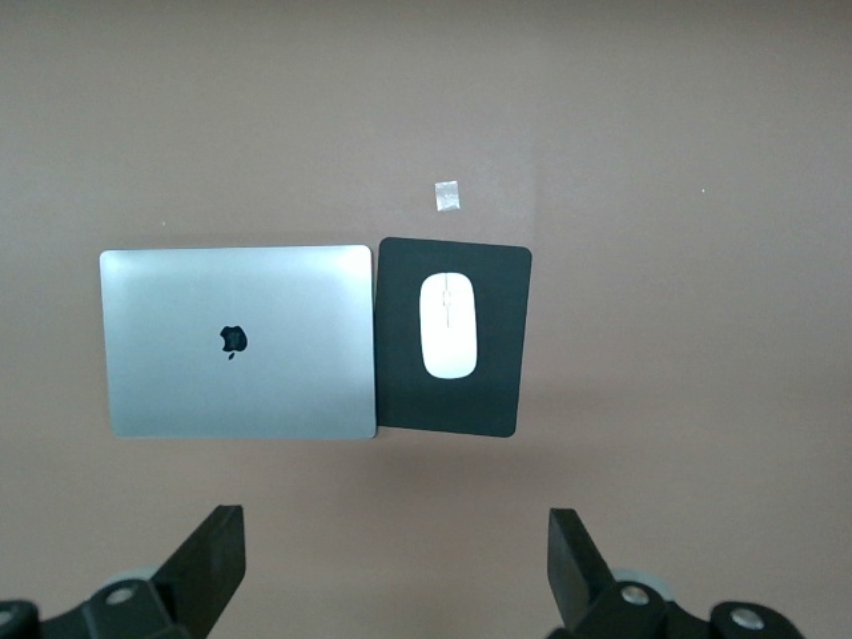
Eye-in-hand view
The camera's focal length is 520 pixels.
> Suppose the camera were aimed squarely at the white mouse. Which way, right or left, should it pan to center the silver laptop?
left
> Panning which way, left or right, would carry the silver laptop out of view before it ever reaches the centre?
right
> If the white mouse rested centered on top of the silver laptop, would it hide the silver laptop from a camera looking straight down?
no
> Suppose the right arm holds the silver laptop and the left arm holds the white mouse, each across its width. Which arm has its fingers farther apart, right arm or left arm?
right arm
